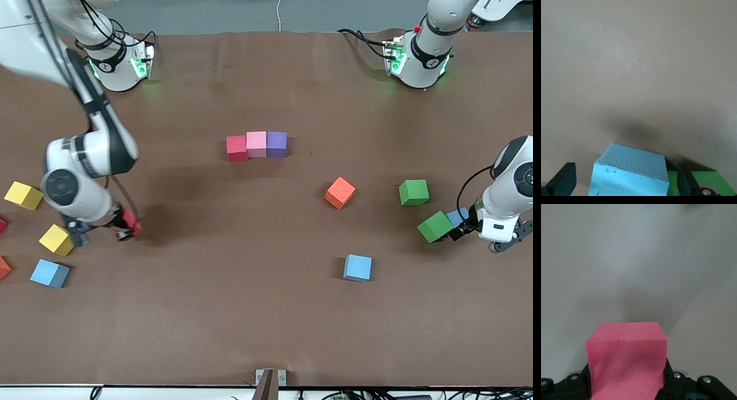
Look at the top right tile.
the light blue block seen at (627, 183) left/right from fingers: right by 0.3 centimetres
